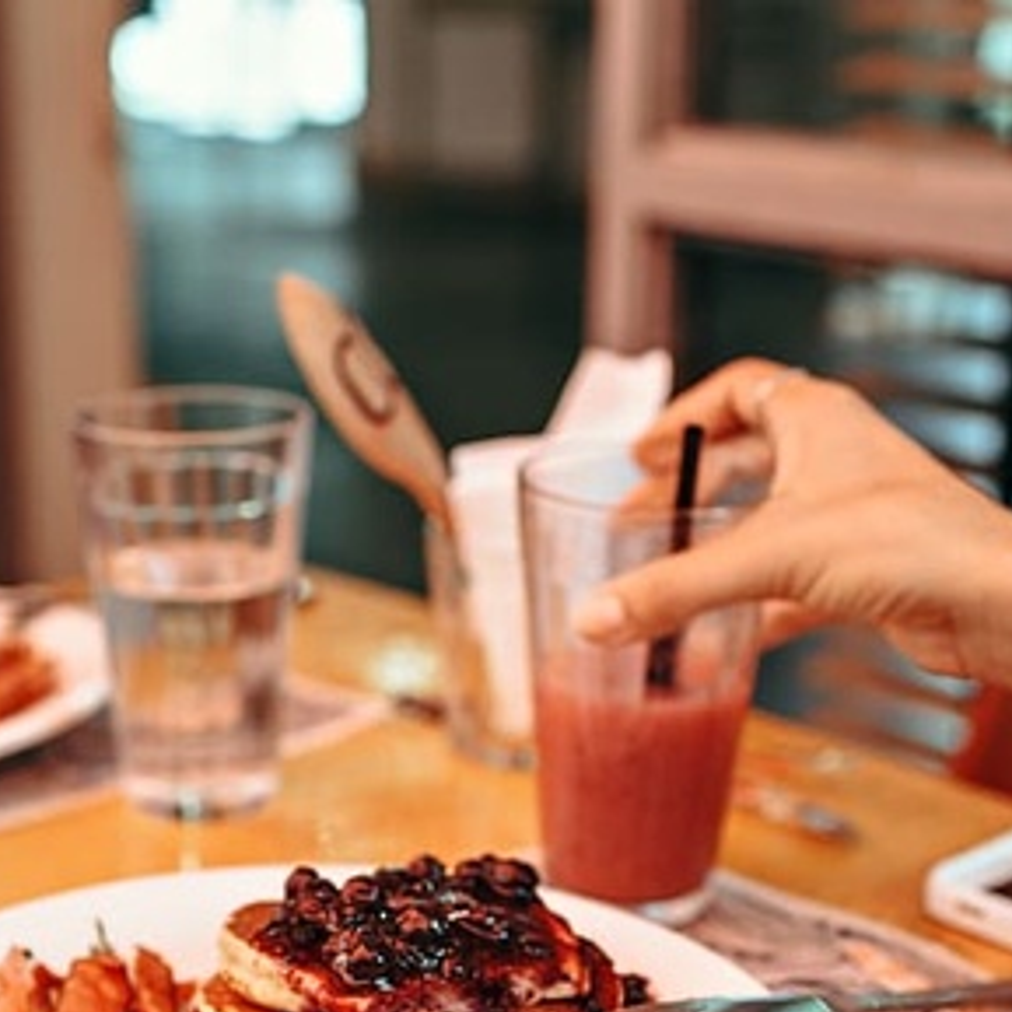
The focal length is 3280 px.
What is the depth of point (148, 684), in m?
0.992
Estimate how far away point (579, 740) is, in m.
0.905
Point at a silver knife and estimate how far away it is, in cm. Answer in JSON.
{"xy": [828, 1010], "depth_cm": 80.9}
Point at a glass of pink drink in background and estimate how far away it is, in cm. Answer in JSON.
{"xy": [628, 698], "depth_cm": 89.8}
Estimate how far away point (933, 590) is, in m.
0.827
